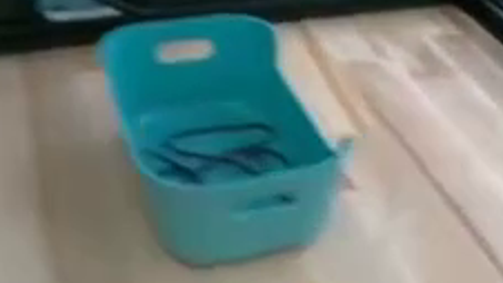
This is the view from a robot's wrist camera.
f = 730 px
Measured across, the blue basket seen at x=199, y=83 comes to 100 mm.
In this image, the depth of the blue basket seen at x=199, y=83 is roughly 447 mm.
